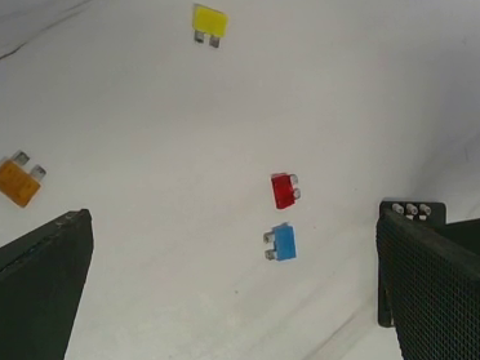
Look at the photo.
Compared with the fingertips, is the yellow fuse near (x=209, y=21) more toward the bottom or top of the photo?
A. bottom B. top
B
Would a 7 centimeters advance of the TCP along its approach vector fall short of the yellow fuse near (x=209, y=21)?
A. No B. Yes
B
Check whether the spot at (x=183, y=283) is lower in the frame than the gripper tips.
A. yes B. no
A
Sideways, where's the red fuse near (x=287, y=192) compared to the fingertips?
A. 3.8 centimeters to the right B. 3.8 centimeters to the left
A
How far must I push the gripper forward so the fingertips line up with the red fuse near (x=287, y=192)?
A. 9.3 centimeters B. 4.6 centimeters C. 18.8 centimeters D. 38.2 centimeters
A
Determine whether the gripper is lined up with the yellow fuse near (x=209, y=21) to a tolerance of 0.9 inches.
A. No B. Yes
A
